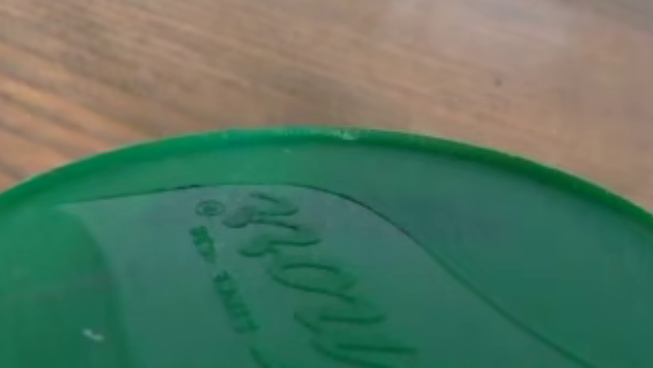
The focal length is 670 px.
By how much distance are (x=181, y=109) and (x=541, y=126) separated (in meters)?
0.129

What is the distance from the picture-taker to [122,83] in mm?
225

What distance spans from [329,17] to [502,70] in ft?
0.229

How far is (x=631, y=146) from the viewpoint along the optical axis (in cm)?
25.0

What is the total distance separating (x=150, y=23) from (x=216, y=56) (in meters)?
0.028

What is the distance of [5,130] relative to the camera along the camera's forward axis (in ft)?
0.675

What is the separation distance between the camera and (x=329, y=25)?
25.9cm

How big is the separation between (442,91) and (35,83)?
0.469 ft

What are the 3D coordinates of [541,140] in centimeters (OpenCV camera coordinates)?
(7.7, -1.5, 24.4)

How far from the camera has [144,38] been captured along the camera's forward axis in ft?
0.783

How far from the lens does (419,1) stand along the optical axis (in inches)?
10.93

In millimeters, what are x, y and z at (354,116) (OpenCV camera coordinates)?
(9, -23, 235)

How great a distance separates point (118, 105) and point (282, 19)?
0.074 metres

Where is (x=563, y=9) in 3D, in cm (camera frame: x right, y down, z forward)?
(10.1, -7.4, 29.1)

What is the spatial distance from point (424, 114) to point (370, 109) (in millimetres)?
20

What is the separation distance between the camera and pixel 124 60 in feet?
0.759

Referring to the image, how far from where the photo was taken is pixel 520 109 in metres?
0.251

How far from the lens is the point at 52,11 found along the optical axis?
23.9cm
